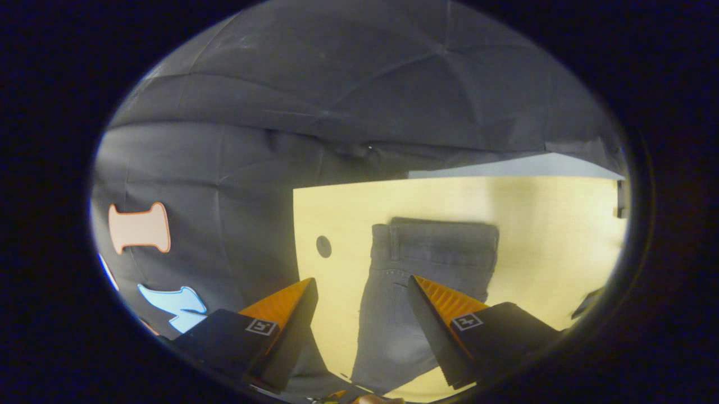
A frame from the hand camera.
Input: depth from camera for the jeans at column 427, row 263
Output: 0.221 meters
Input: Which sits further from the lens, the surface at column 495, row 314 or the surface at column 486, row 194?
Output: The surface at column 486, row 194
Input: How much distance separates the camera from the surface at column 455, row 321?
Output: 0.065 meters
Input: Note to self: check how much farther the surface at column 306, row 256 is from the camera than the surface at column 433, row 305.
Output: 0.380 meters
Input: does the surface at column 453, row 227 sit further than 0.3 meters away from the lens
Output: No
